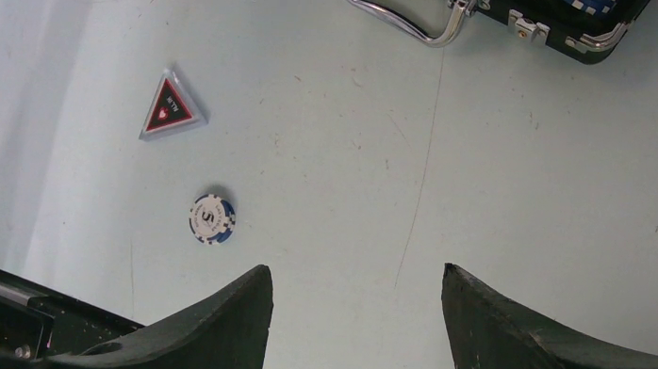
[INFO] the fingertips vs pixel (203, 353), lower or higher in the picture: Higher
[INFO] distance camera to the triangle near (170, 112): 37.0 centimeters
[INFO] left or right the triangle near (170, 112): Left
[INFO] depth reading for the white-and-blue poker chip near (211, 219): 34.5 centimeters
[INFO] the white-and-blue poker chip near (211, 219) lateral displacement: Left: 12.4 centimeters
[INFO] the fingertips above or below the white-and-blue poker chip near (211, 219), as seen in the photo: Below
